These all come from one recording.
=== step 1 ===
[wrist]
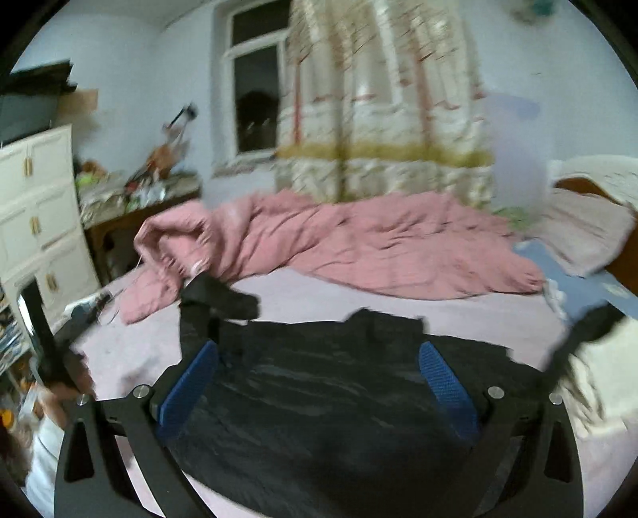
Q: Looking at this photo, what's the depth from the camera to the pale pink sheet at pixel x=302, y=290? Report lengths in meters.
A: 0.668
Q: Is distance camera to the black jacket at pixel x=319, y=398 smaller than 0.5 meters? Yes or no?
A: Yes.
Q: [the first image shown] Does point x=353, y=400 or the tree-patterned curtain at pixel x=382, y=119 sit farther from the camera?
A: tree-patterned curtain at pixel x=382, y=119
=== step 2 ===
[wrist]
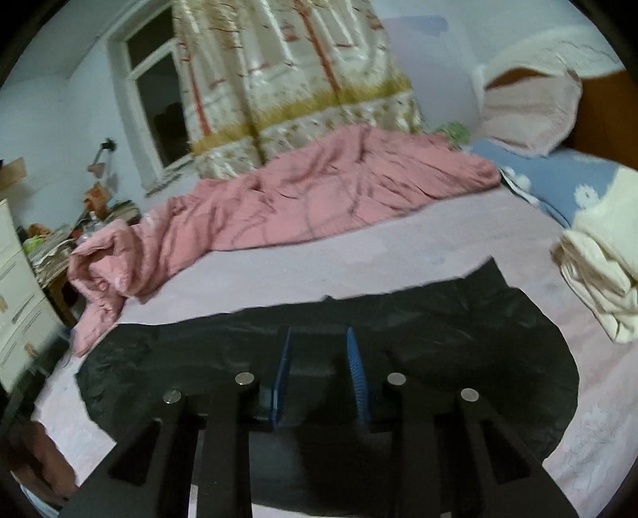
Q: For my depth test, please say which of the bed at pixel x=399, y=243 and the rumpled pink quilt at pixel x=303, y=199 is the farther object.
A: rumpled pink quilt
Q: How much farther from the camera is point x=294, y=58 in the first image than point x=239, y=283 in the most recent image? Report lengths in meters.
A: 0.500
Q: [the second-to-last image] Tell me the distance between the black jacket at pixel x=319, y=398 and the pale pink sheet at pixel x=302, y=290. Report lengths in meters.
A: 0.364
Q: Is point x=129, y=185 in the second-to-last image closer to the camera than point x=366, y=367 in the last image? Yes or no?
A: No.
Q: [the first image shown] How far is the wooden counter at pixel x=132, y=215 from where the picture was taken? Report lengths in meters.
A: 1.112
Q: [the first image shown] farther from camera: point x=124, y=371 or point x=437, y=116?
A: point x=437, y=116
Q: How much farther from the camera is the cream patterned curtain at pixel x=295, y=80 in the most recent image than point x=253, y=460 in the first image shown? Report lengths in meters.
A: 0.643
